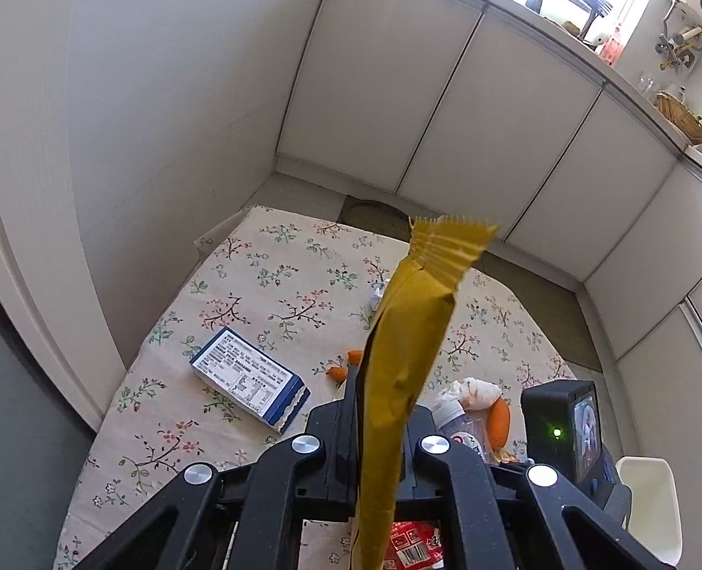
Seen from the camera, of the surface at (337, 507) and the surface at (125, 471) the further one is the surface at (125, 471).
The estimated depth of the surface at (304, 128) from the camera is 0.939 metres.
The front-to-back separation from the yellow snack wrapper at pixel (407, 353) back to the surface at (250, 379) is 0.238 metres.
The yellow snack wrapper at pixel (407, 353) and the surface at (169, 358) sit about 0.307 metres from each other.
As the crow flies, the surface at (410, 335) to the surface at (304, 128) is 1.012 metres.
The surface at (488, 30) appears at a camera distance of 0.650 metres.
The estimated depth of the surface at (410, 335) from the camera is 0.056 metres.
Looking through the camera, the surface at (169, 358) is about 0.294 metres away.
